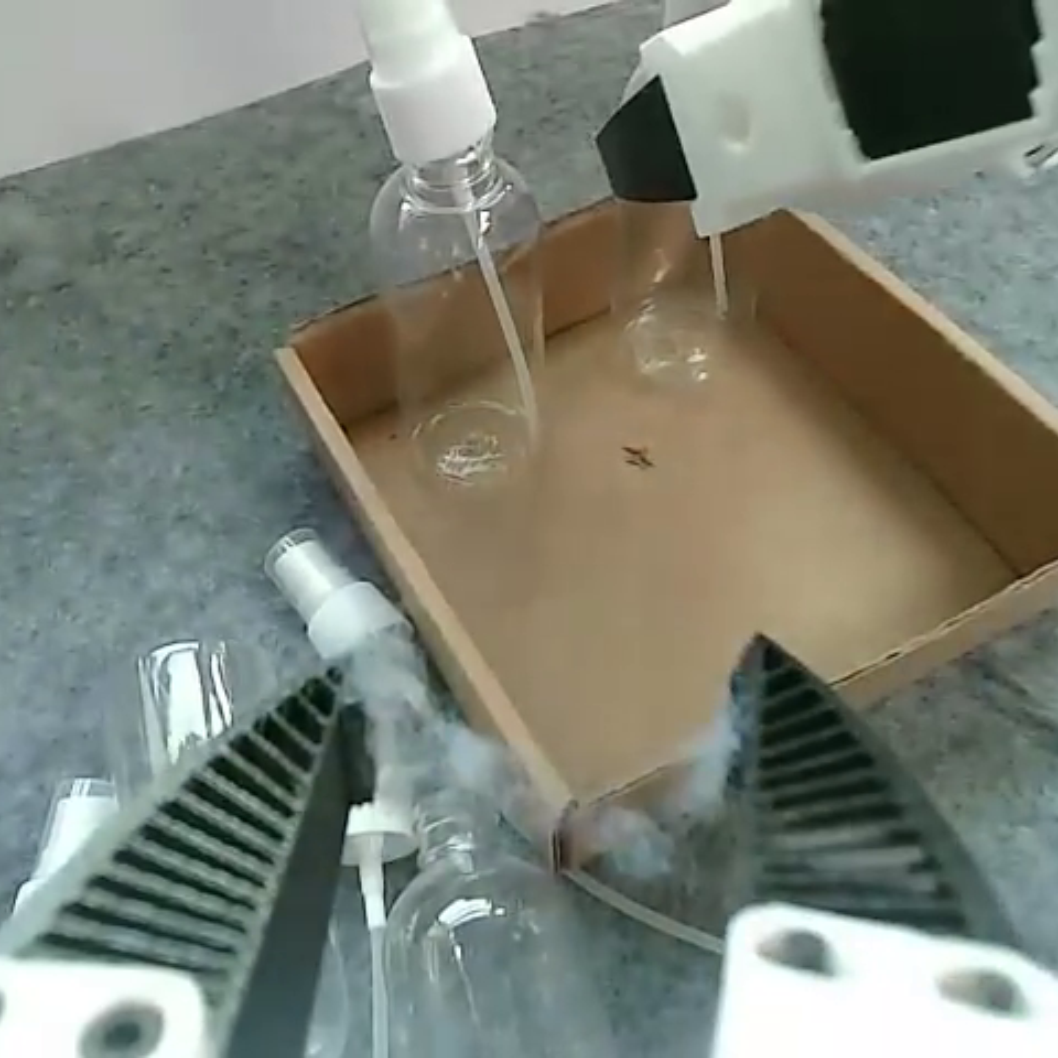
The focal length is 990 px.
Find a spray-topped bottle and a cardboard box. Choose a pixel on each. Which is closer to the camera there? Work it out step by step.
Spray-topped bottle: at (455, 221), depth ≈ 22.0 cm
Cardboard box: at (871, 501), depth ≈ 27.4 cm
Compare the depths: 22.0 < 27.4
Answer: spray-topped bottle
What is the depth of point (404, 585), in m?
0.241
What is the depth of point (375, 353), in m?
0.289
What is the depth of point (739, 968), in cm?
7.5
